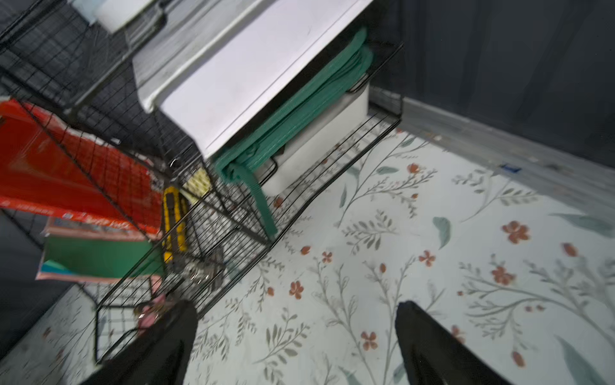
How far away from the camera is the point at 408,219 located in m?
0.229

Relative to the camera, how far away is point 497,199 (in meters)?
0.205

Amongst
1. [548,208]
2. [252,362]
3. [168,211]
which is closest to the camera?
[548,208]

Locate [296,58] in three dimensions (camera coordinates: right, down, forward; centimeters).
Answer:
(-0.1, -8.5, 15.1)

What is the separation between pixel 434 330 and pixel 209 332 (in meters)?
0.266

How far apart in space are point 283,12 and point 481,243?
0.238 metres

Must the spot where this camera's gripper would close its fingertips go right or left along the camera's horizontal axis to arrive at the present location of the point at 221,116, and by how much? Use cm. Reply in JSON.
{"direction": "left", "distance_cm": 5.1}

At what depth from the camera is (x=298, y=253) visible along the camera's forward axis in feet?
0.853

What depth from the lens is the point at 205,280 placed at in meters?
0.283

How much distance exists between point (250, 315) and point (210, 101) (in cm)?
21.9

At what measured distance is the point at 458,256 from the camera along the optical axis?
0.197m

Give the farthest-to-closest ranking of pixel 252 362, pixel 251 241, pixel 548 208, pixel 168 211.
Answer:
pixel 168 211 → pixel 251 241 → pixel 252 362 → pixel 548 208

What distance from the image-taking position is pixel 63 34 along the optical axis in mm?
275

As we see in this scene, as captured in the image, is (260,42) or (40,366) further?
(40,366)

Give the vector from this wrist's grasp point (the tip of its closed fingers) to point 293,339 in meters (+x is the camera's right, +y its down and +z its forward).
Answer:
(-0.004, 0.093, 0.125)

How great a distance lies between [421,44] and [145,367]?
33.9cm

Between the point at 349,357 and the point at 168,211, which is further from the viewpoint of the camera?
the point at 168,211

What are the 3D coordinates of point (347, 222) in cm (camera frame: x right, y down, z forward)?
(5.8, 3.7, 25.3)

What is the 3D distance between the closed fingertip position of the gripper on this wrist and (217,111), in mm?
121

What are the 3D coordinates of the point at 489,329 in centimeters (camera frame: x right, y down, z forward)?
(15.0, 10.2, 16.8)

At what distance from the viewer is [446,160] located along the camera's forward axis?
0.794 ft

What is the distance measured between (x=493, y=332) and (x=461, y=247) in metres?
0.062

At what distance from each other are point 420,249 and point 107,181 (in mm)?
418

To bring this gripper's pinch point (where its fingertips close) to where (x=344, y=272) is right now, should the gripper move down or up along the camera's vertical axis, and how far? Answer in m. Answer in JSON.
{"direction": "down", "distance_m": 0.032}

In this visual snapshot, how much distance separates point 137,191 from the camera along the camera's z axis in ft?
1.123

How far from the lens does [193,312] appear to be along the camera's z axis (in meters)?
0.090

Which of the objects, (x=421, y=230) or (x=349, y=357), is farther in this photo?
(x=421, y=230)
